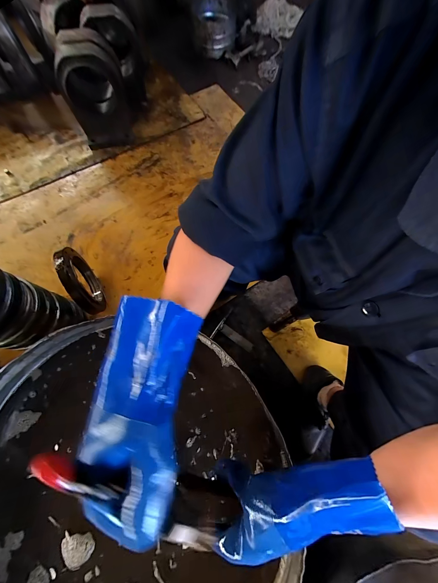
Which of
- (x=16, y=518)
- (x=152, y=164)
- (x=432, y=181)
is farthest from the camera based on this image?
(x=152, y=164)

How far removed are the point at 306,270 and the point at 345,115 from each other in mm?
192

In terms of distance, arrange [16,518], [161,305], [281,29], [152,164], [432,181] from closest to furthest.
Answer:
[432,181], [161,305], [16,518], [152,164], [281,29]

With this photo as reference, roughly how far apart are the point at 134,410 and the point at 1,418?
41.7cm

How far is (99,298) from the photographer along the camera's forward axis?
80.3 centimetres

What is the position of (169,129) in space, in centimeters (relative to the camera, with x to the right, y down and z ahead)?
(-27.1, -89.6, 127.9)

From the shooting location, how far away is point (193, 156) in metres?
1.169

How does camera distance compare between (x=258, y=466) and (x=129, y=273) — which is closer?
(x=258, y=466)

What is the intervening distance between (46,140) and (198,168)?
2.377 ft

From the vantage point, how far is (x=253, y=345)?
81.4cm

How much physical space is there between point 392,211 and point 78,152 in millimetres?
1324

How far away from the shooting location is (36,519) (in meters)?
0.392

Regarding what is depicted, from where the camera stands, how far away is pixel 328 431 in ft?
2.436

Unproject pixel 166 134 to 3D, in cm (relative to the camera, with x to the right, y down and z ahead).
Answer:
(-28.8, -85.7, 126.2)

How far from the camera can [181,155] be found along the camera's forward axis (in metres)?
1.180

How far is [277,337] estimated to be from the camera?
0.831 m

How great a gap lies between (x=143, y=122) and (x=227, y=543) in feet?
5.110

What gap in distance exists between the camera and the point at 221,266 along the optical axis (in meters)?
0.285

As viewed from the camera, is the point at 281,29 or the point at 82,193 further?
the point at 281,29

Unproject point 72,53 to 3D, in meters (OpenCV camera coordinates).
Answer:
(-0.519, -0.846, 0.820)

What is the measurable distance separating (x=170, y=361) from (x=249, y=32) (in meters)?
2.661

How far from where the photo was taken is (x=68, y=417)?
45.6cm

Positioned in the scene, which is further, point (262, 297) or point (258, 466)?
point (262, 297)
